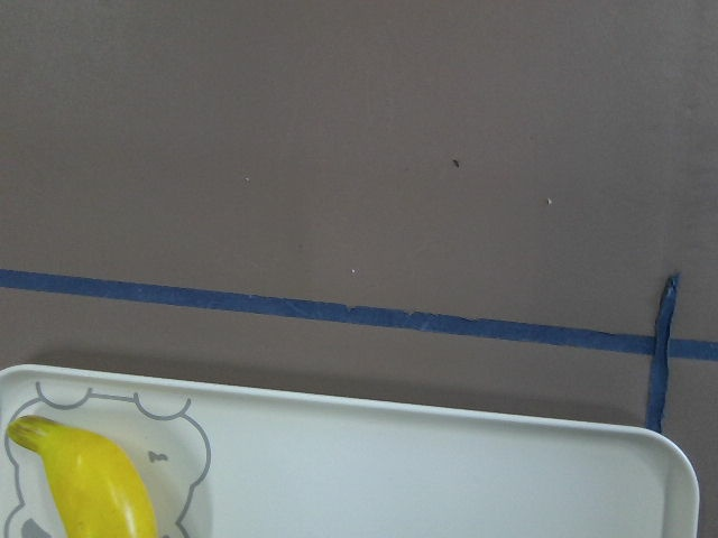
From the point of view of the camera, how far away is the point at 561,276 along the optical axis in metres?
0.28

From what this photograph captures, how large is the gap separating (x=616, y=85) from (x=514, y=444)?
0.655ft

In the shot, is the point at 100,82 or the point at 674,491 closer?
the point at 674,491

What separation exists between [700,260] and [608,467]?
0.12m

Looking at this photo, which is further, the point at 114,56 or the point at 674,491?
the point at 114,56

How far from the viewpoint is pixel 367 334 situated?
28.1 cm

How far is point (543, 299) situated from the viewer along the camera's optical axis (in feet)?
0.91

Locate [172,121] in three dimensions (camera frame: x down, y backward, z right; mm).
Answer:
(-84, -289, -104)

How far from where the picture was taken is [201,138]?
0.946 feet

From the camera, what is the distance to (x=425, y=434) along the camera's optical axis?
0.906ft

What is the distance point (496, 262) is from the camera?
0.919ft

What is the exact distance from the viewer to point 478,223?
281 millimetres

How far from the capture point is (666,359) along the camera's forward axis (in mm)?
275

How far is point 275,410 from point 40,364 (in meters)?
0.13

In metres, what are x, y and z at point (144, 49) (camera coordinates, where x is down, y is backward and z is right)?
(-0.124, -0.291, -0.120)

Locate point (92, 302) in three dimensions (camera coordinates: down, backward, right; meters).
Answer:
(0.017, -0.287, -0.147)

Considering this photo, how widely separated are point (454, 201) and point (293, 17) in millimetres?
136

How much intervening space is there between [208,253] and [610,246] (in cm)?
21.7

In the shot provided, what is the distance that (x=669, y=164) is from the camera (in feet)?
0.91

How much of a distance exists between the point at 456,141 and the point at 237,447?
0.20 meters
